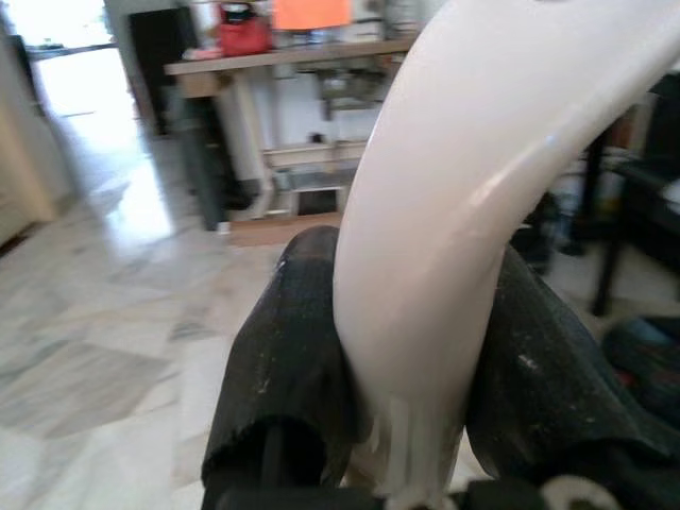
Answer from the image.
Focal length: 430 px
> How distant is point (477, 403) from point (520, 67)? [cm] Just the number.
5.4
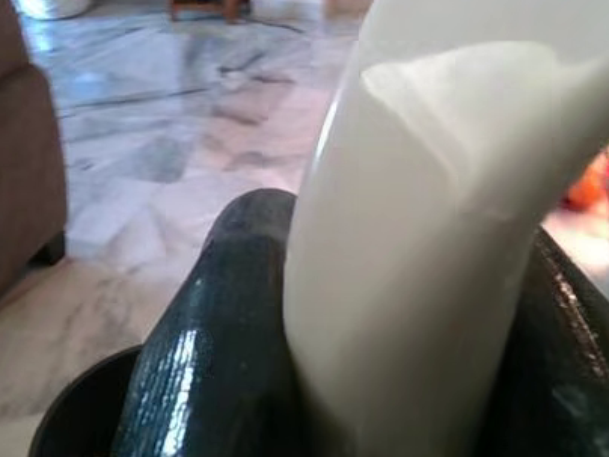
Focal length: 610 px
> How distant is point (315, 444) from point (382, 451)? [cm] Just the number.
0.7
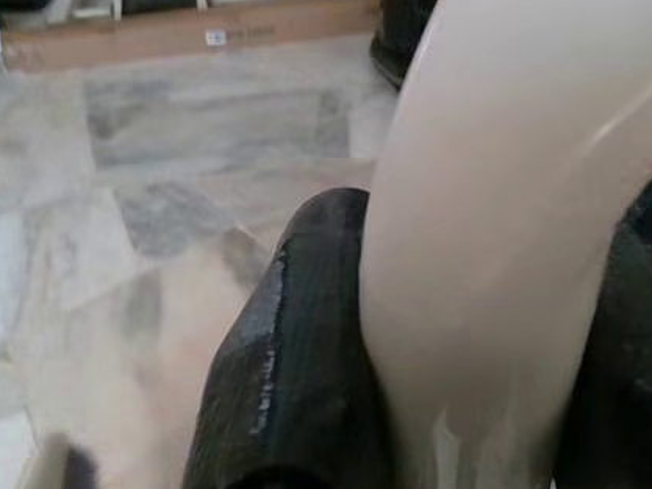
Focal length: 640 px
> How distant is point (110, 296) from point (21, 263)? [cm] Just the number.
19.5
